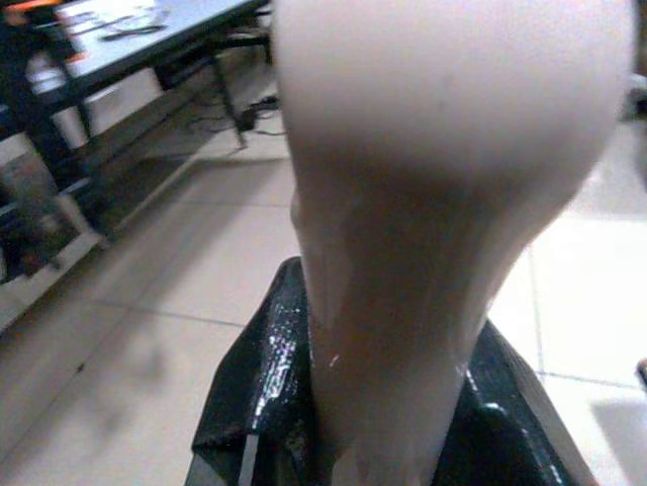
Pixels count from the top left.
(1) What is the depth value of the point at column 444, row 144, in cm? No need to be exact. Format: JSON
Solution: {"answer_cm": 5}
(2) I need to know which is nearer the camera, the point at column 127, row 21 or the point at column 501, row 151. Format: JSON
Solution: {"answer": "point at column 501, row 151"}
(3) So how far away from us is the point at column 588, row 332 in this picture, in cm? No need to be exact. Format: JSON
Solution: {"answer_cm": 84}
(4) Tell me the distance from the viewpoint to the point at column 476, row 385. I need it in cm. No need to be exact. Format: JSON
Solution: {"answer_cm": 6}
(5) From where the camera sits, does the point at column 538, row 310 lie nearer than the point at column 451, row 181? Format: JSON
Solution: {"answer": false}
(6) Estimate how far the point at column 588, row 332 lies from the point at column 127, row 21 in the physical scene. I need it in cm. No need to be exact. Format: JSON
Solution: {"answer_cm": 117}
